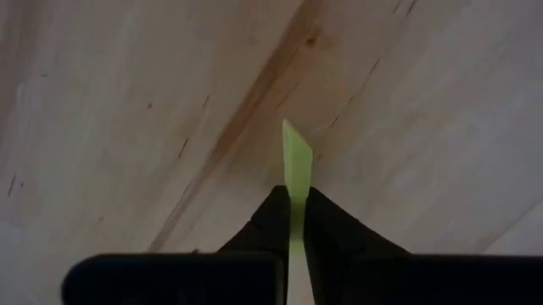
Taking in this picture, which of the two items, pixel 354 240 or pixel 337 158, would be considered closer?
pixel 354 240

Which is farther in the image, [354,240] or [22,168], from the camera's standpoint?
[22,168]

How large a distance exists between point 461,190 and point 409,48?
0.074 m

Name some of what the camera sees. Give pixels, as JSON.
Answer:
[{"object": "yellow eraser", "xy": [296, 157]}]

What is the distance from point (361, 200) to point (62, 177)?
125 mm

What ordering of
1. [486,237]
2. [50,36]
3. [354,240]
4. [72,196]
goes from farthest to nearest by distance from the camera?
[486,237] > [72,196] > [50,36] > [354,240]

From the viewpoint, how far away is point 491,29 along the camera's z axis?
10.3 centimetres

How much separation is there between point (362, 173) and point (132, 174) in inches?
3.77

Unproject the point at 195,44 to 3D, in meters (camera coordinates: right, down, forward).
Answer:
(-0.027, -0.038, 0.094)

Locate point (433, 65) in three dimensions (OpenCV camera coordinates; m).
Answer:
(0.062, -0.035, 0.106)

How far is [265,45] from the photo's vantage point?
9.6cm

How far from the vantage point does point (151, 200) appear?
0.114 meters

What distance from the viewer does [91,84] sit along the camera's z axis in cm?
9.5

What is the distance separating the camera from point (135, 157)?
106 millimetres

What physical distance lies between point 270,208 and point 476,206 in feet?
0.375

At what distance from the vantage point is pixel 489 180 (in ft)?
0.425

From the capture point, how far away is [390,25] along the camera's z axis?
0.324 ft

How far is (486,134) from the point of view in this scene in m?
0.120
